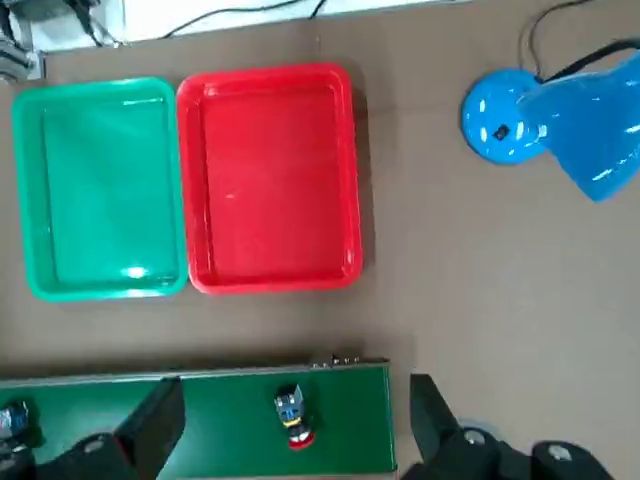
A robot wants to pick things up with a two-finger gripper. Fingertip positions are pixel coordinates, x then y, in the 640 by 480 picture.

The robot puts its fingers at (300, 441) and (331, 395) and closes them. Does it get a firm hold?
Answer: No

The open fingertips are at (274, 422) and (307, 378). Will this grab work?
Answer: Yes

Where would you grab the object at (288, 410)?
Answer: [[275, 425], [317, 405]]

